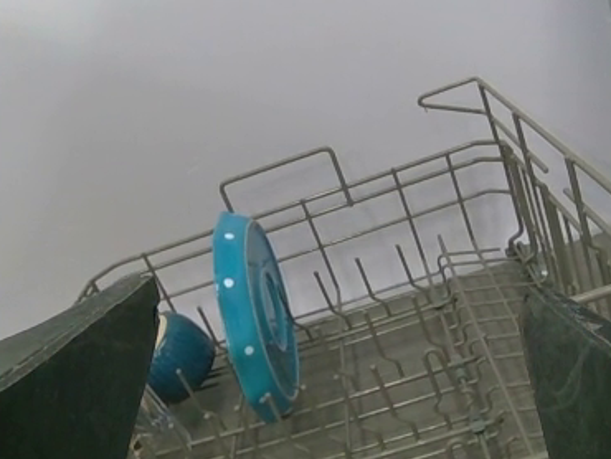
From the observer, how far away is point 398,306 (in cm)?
75.3

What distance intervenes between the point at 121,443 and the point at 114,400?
11 mm

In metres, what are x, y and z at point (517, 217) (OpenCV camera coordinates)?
(0.236, -0.014, 0.705)

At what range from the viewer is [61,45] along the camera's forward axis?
705 mm

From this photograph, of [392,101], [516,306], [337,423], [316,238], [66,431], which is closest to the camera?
[66,431]

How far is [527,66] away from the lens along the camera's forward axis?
27.16 inches

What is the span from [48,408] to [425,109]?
25.92 inches

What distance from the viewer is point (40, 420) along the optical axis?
0.322 feet

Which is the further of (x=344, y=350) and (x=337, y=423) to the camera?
(x=344, y=350)

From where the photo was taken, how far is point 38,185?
778mm

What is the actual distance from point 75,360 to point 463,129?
664mm

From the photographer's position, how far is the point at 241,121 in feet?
2.398

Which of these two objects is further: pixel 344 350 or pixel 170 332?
pixel 344 350

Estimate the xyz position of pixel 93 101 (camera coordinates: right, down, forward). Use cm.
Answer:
(-23.4, -14.2, 73.0)

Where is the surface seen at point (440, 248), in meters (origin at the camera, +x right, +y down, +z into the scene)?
(0.161, 0.023, 0.764)

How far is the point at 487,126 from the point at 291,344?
32.8 centimetres

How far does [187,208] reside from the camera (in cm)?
78.2

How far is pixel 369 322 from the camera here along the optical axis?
0.701 m

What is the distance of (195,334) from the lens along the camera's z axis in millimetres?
655

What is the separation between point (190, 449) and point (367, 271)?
29.9cm

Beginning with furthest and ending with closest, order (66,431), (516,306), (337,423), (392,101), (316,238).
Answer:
(316,238) > (392,101) > (516,306) > (337,423) > (66,431)

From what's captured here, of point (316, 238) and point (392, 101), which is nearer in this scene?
point (392, 101)

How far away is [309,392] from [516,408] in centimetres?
21.6
